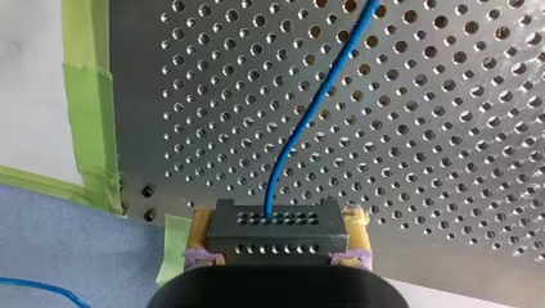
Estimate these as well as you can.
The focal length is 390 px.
Q1. How distant is the black connector at (x=272, y=234) from the perforated counter at (x=450, y=159)?
A1. about 24.0 cm

Q2. What's the range from the camera to the perforated counter at (x=450, y=159)?
A2. about 30.4 cm

Q3. If I'm looking through this camera, how far away is the black connector at (x=272, y=234)?
A3. about 11.0 cm

